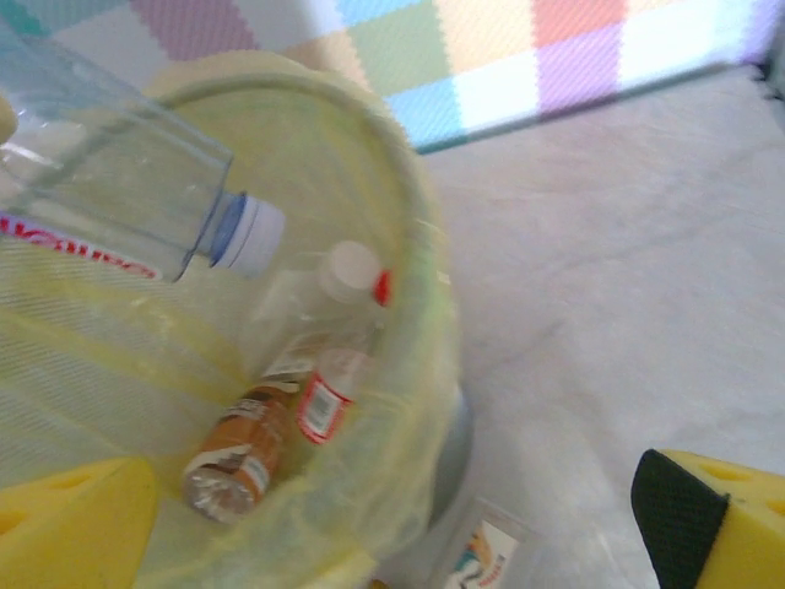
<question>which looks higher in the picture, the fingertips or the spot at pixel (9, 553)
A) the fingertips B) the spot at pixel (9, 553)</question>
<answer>A) the fingertips</answer>
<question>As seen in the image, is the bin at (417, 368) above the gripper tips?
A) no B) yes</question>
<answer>B) yes</answer>
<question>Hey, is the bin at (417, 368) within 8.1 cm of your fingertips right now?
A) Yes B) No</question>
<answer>A) Yes</answer>
